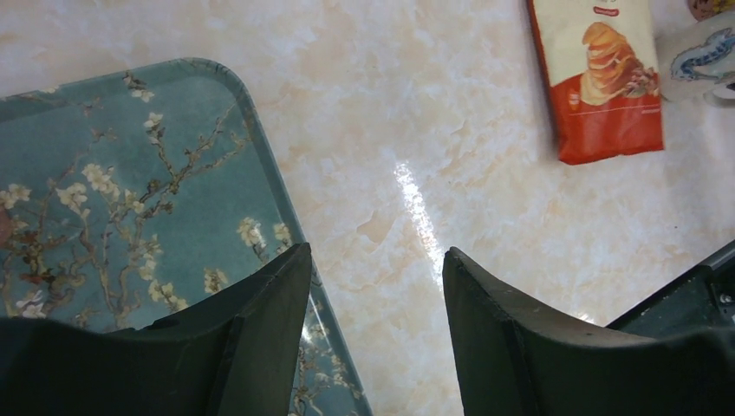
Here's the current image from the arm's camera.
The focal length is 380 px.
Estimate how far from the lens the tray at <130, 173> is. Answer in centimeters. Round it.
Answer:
31 cm
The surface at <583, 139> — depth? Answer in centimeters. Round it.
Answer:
45 cm
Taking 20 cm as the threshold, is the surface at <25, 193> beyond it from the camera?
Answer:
Yes
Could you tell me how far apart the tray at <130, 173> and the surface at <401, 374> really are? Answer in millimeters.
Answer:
321 mm
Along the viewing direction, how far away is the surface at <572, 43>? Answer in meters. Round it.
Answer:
0.44 m
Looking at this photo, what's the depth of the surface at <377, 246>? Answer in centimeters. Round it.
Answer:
39 cm
